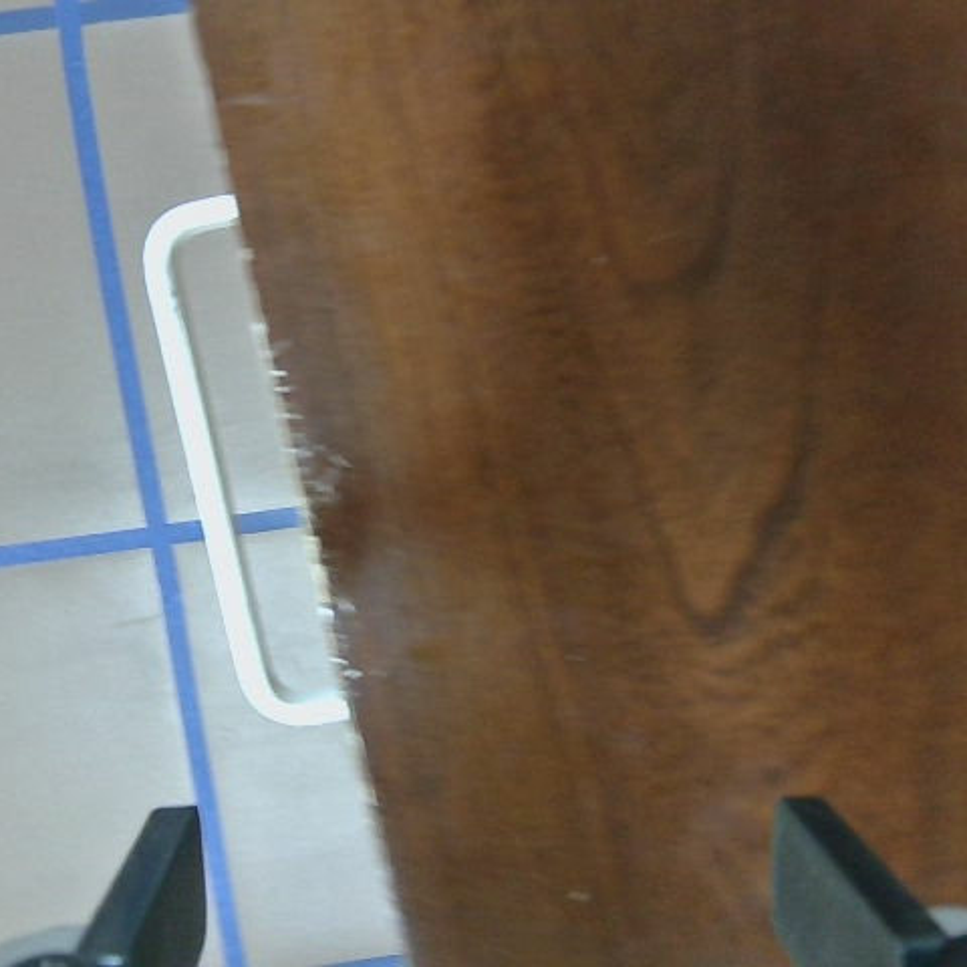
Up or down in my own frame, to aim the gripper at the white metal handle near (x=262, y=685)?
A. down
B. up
A
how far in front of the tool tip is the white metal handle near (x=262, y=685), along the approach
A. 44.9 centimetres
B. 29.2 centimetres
B
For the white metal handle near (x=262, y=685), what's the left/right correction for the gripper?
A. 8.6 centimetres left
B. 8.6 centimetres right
A
